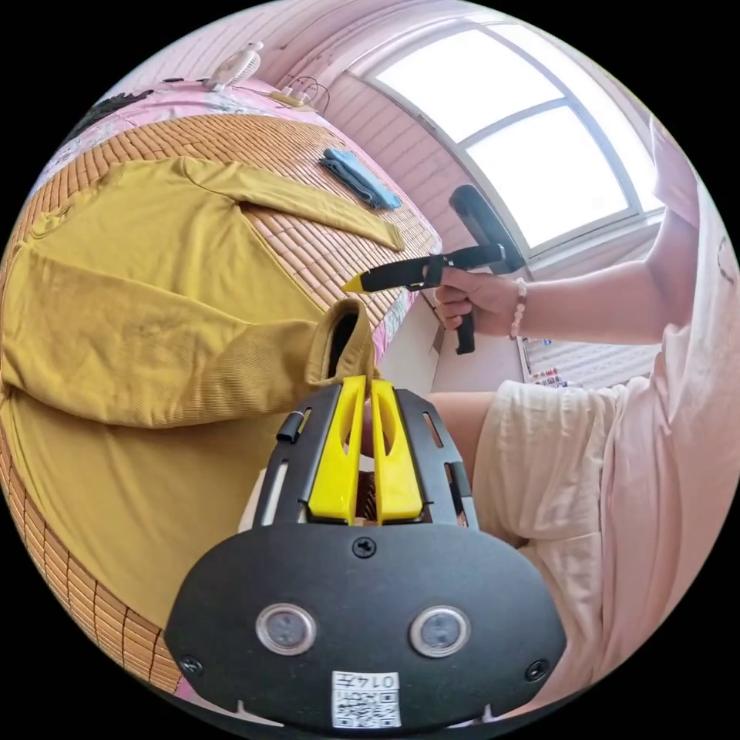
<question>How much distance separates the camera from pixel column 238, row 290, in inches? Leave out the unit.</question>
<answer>8.8</answer>
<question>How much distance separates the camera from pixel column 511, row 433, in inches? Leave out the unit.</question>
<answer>9.2</answer>
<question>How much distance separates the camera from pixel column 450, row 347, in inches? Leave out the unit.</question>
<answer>68.0</answer>
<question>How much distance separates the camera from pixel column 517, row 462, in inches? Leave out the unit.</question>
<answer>8.6</answer>
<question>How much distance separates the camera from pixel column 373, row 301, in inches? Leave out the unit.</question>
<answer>16.1</answer>
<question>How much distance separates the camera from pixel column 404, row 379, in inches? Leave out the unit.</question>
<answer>52.2</answer>
